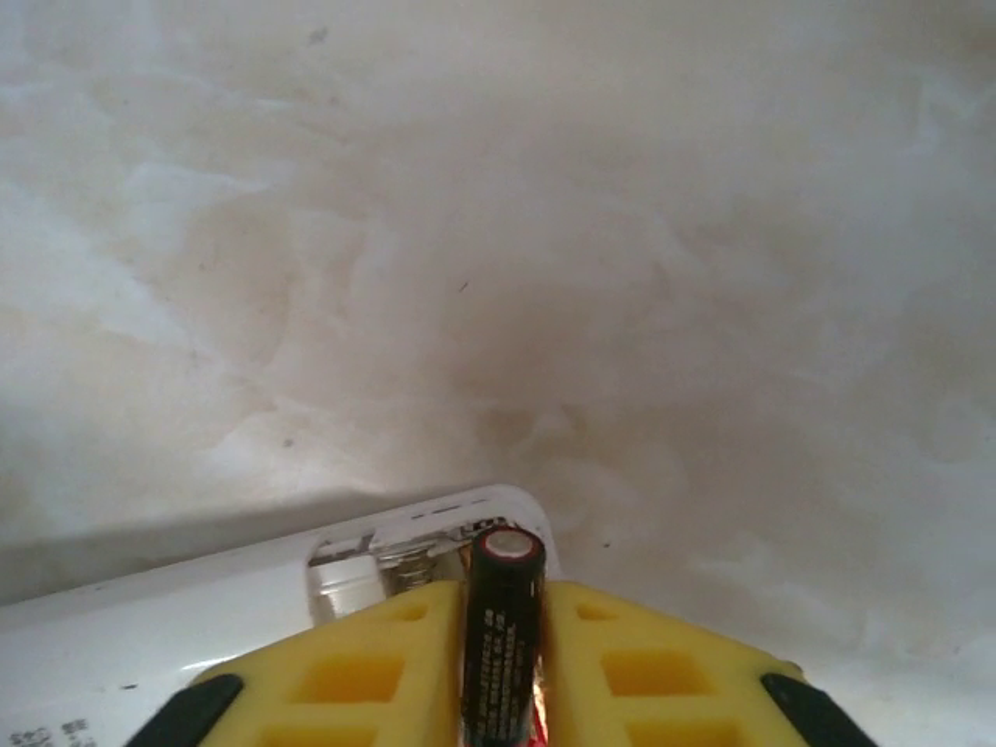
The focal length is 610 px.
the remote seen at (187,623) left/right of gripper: left
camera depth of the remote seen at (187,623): 9.0cm
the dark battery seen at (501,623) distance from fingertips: 1.5cm
